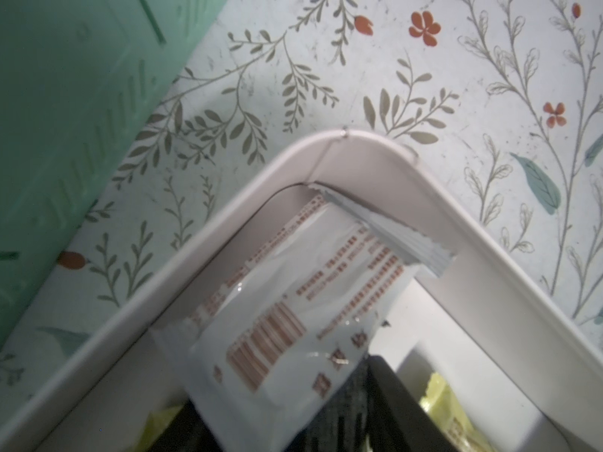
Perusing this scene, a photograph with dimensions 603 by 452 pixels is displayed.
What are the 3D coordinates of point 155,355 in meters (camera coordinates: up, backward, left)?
(-0.046, -0.094, 0.055)

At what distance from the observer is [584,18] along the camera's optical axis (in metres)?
0.137

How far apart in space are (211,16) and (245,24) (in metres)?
0.014

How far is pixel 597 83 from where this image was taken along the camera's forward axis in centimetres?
13.5

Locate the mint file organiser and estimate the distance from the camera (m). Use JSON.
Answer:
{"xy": [15, 116], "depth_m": 0.056}

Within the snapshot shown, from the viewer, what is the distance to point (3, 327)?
84 millimetres

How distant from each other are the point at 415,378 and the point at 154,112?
14.7 centimetres

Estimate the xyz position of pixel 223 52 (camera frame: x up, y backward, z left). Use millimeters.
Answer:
(69, -107, 33)

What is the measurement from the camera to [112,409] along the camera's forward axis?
0.298ft

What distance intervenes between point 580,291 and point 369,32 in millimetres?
154

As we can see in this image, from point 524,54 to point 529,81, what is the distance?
0.013 metres

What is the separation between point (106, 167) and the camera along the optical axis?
0.300 ft

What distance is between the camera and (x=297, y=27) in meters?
0.113

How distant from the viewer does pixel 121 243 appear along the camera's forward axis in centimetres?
9.6

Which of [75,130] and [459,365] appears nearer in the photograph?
[75,130]

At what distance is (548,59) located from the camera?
0.431 ft

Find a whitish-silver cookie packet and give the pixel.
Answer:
(288, 297)

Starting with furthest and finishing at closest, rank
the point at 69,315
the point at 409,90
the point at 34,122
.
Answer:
the point at 409,90 → the point at 69,315 → the point at 34,122

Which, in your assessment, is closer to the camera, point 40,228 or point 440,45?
point 40,228
